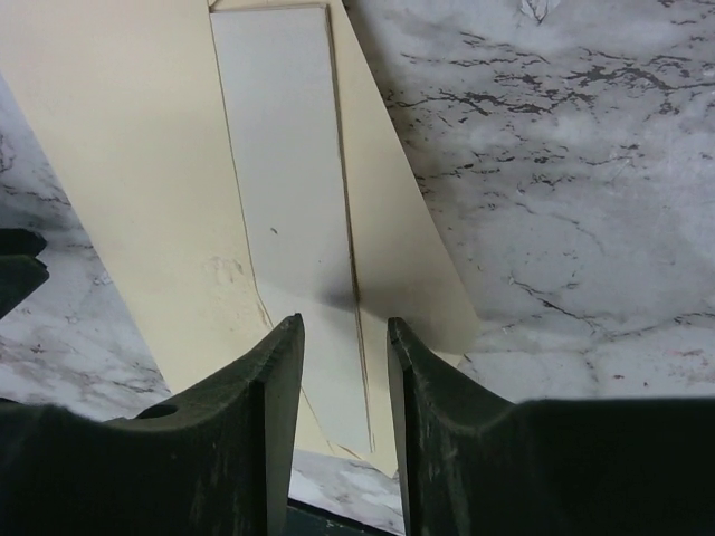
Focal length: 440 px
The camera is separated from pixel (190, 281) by 18.6 centimetres.
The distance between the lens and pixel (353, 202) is 14.0 centimetres.
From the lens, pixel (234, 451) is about 7.0 centimetres away.
